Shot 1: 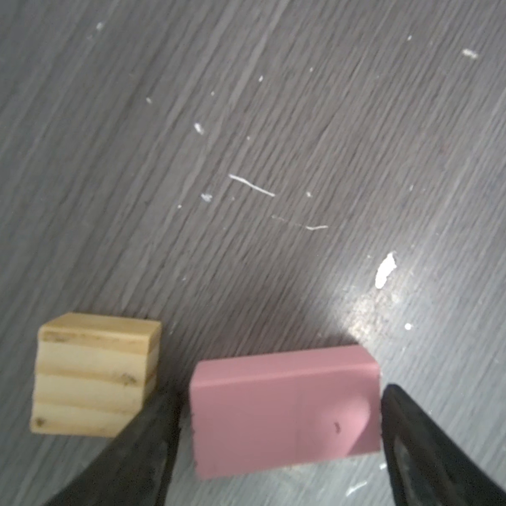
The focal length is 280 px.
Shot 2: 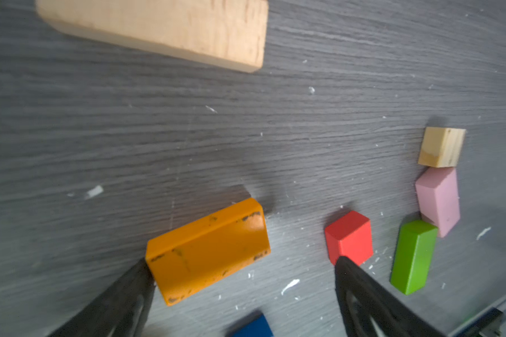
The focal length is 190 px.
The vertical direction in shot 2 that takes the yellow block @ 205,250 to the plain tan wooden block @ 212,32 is up.
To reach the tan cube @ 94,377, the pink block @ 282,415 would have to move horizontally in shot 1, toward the left.
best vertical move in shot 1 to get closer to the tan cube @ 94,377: up
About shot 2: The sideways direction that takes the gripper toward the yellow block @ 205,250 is left.
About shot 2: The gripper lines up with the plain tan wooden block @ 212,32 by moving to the left.
